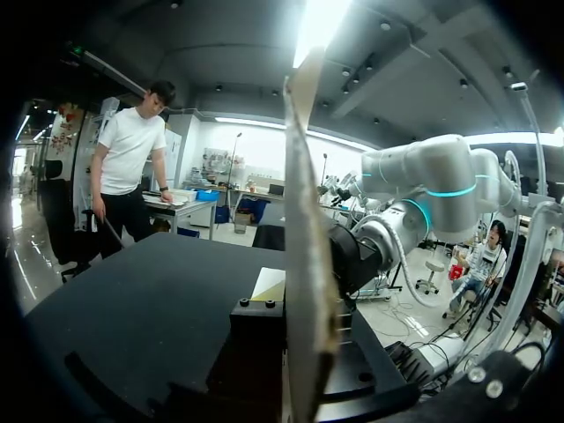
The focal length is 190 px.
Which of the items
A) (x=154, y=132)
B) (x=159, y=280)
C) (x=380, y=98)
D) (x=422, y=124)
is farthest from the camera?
(x=422, y=124)

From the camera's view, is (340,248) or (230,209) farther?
(230,209)

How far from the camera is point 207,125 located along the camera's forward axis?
13.809 ft

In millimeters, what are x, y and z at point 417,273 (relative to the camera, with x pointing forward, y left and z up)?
(2544, -2187, -957)

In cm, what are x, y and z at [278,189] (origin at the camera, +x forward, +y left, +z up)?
(426.9, 28.2, 65.3)

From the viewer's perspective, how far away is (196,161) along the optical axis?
430.6 centimetres

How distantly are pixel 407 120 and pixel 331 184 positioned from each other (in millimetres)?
3323

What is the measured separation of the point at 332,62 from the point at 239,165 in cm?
329.0

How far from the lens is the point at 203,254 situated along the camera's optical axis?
552 millimetres

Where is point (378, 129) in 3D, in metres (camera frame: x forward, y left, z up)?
(4.203, -2.393, 2.414)

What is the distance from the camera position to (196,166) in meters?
4.317

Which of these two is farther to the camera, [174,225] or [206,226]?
[206,226]

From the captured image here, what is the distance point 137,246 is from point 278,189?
389.1 cm

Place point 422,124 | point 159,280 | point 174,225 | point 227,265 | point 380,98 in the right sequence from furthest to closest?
point 422,124
point 380,98
point 174,225
point 227,265
point 159,280

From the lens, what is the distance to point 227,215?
13.184 ft

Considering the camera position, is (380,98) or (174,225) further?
(380,98)

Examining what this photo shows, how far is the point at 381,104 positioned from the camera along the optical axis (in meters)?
3.179

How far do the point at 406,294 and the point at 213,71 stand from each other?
5.205 m

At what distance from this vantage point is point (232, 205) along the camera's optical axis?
14.104ft

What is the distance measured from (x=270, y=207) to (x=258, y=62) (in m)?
2.909

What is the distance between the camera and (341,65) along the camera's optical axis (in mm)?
2328

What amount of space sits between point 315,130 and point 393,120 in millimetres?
2082

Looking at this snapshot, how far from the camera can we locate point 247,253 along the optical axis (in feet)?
2.098
